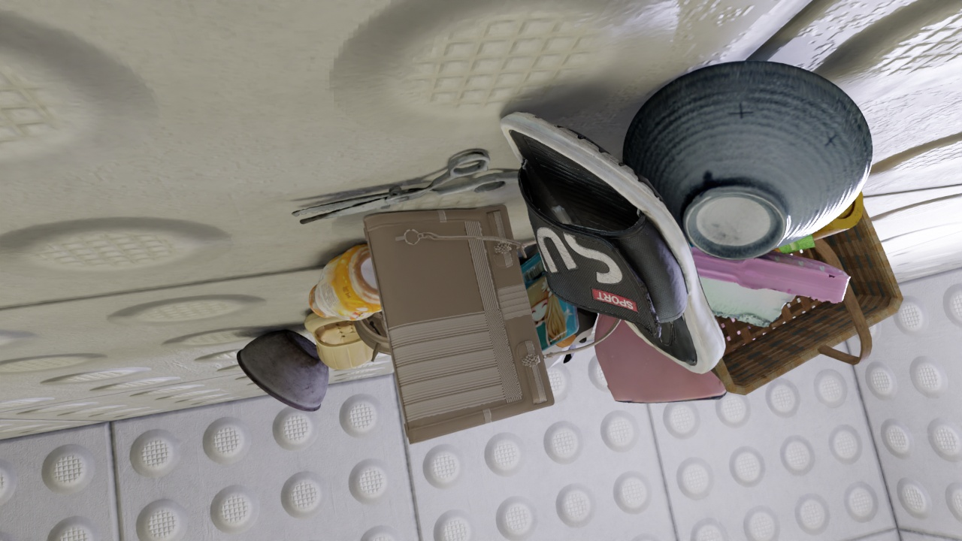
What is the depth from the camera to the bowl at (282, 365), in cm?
102.0
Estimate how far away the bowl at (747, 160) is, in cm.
39.1
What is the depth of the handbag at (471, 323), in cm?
55.3
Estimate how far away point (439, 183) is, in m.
0.476
